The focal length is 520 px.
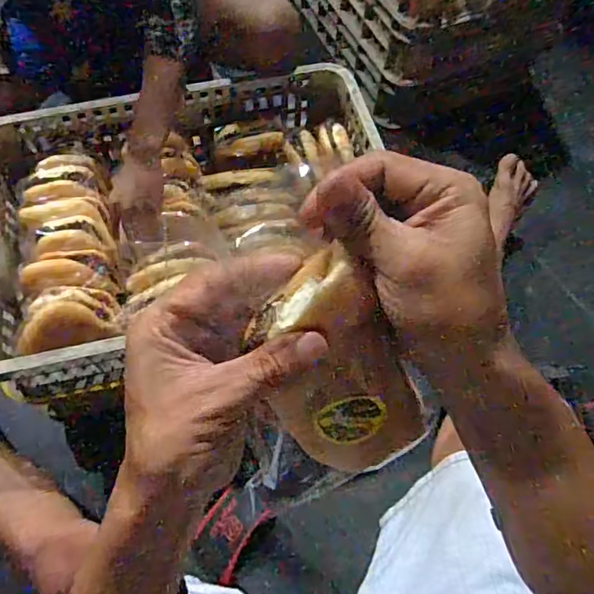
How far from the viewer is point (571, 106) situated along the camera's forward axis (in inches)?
37.21

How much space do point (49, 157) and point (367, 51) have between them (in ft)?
2.076

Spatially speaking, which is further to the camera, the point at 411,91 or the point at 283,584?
the point at 411,91

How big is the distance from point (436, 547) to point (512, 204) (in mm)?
605

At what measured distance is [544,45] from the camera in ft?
3.089

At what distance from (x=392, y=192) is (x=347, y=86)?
63.8 cm

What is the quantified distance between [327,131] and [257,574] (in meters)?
0.666

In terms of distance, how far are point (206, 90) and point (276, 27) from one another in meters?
0.147

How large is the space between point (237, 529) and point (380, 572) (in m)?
0.245

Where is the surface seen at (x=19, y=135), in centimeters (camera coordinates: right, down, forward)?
(-43.3, -25.3, 76.7)

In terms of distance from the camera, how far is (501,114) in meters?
0.979

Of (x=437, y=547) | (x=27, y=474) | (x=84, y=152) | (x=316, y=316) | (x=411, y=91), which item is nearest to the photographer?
(x=316, y=316)

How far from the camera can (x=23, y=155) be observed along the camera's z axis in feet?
2.549

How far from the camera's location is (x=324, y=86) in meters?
0.815

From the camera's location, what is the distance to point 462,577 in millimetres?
577

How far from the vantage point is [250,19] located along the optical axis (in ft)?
2.520

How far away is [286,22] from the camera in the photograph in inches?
30.67

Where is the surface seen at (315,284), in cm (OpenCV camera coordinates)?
(0.7, -0.7, 23.6)

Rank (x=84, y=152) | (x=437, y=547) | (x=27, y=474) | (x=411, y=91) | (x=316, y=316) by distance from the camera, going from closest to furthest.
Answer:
(x=316, y=316), (x=437, y=547), (x=27, y=474), (x=84, y=152), (x=411, y=91)

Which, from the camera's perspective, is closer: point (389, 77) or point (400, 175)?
point (400, 175)

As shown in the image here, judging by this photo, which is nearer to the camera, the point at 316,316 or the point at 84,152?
the point at 316,316

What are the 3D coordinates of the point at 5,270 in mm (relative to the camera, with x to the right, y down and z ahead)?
(-436, -42, 753)

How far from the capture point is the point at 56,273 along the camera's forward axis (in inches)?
28.20
